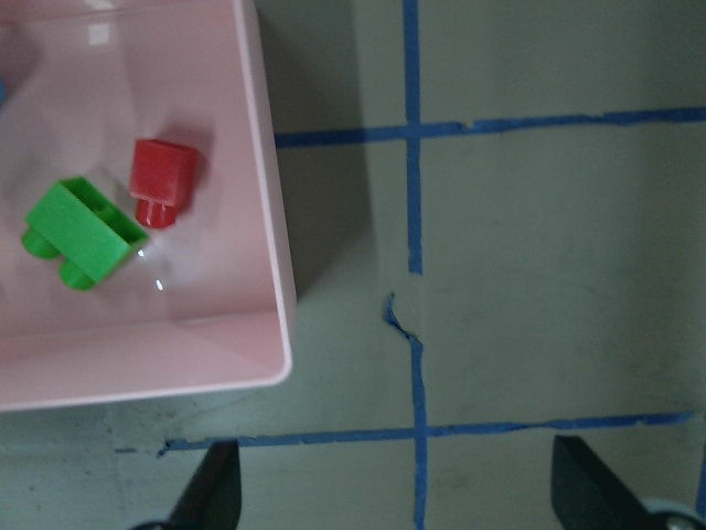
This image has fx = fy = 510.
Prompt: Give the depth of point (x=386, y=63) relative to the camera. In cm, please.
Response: Looks like 34.4 cm.

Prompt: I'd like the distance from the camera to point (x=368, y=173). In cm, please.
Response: Roughly 36.3 cm.

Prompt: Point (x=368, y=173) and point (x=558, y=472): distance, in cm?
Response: Straight line: 25.7 cm.

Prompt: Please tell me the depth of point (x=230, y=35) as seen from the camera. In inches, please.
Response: Looks like 13.2 in.

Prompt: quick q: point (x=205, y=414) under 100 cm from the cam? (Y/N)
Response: Y

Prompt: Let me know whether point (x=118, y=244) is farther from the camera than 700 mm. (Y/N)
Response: N

